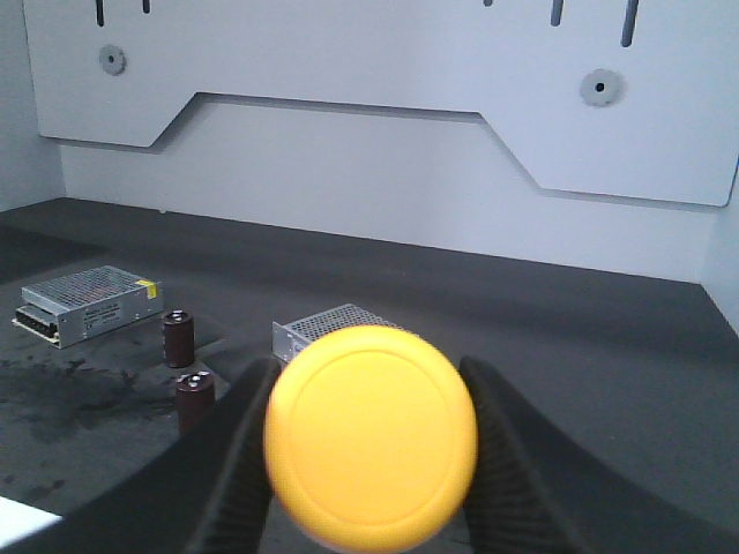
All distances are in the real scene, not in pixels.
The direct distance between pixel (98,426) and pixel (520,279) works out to 24.3 inches.
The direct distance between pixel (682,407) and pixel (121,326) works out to 23.6 inches.
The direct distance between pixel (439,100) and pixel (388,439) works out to 34.3 inches.
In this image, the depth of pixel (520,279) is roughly 34.6 inches.
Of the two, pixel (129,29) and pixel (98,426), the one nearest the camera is pixel (98,426).
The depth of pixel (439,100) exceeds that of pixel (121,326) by 10.0 inches.
